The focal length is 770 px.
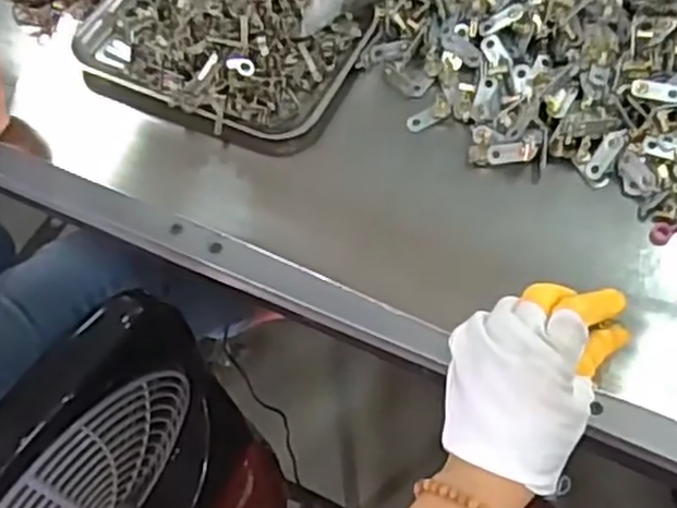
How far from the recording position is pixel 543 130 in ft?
1.683

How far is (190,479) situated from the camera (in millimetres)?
713

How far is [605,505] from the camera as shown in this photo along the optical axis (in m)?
1.132

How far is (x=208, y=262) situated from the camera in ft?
1.655

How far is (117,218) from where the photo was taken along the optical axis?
1.717 ft

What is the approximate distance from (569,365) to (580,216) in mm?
139

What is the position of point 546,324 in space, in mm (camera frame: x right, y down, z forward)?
(113, 39, 410)

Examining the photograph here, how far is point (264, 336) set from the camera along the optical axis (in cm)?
133.0

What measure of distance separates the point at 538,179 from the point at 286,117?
18.2cm

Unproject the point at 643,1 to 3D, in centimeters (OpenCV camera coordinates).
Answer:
(21.5, -17.5, 54.9)

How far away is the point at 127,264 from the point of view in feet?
2.474

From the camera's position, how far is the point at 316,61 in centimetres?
57.4

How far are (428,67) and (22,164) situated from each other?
29.4 cm

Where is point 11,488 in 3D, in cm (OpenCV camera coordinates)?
(-20.4, 14.8, 47.8)

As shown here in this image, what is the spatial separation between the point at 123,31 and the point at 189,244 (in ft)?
0.659

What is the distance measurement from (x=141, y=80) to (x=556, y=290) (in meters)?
0.341

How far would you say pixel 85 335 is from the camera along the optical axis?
51.6cm
